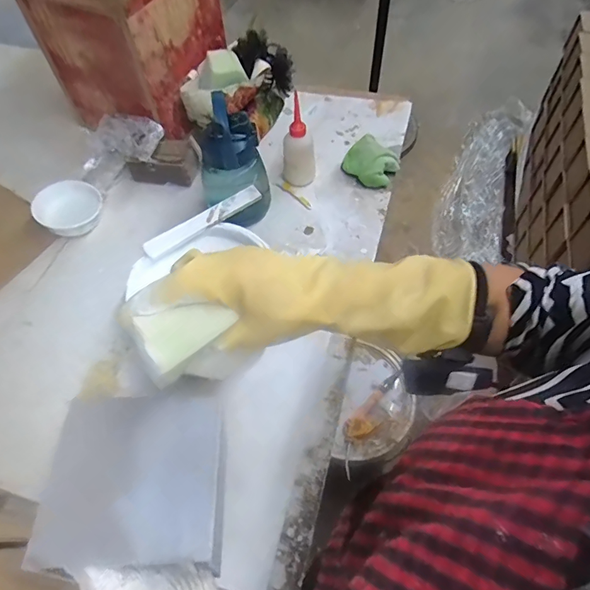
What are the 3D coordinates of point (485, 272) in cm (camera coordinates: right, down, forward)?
(15.4, -1.8, 34.4)

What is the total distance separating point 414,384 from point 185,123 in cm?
73.1

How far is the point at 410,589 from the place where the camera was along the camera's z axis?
0.703 feet

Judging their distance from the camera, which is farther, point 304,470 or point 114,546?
point 304,470

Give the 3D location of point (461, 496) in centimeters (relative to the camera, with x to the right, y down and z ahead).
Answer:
(8.9, 10.7, 22.6)

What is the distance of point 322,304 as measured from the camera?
32.0 cm

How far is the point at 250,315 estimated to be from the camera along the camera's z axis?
0.302 m

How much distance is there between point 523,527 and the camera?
192 mm

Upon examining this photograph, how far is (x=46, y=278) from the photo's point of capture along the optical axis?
0.745 m

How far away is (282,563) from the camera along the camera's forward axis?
52.3 cm

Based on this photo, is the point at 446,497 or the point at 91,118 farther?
the point at 91,118

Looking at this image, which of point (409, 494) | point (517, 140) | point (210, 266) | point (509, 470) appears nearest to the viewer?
point (509, 470)

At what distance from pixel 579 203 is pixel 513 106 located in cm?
108.4

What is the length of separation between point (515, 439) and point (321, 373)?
41.5cm

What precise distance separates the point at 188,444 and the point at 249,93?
71.3cm

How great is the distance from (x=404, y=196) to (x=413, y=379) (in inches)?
53.59

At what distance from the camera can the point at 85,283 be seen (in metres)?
0.748

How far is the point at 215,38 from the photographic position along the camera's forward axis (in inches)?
33.88

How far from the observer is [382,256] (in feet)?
4.894

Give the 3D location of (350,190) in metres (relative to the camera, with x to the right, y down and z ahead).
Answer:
(0.107, -0.202, 0.819)

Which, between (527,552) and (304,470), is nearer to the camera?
(527,552)

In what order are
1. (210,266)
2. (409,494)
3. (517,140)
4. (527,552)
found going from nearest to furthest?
(527,552)
(409,494)
(210,266)
(517,140)

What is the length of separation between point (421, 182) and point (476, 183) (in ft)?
0.671
